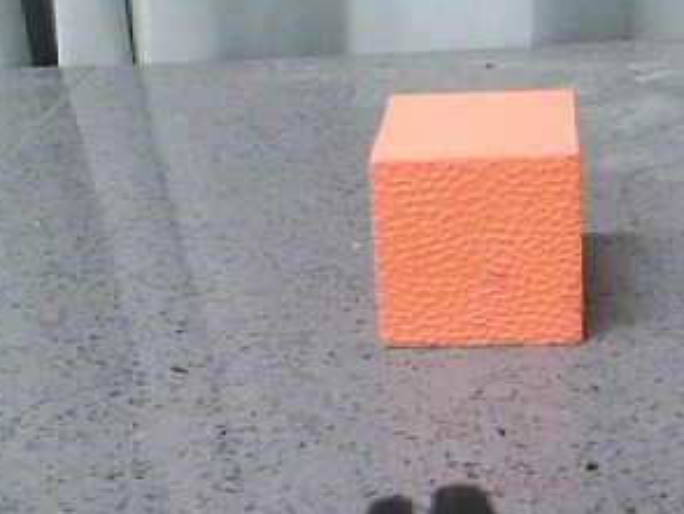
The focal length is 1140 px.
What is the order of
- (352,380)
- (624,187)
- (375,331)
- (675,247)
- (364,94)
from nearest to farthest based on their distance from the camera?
(352,380) < (375,331) < (675,247) < (624,187) < (364,94)

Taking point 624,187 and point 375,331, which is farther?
point 624,187

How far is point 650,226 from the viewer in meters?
0.411

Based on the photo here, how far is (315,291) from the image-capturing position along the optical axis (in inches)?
15.15

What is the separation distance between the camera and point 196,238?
1.427 ft

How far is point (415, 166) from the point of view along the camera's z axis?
1.044ft

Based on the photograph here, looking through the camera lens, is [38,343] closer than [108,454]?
No

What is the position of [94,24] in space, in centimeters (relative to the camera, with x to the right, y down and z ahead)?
(-14.1, -13.3, 67.2)

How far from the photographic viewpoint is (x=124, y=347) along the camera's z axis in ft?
1.176

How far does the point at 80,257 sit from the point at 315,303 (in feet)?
0.333

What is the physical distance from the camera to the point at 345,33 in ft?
2.216

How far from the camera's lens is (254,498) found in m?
0.280

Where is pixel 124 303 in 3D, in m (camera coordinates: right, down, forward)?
(-0.072, 0.015, 0.387)

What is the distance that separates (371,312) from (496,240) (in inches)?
2.34

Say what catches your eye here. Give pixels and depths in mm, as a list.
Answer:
- orange cube [478, 217]: 322 mm

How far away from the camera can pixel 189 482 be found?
28.8 cm

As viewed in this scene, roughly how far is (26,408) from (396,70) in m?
0.356
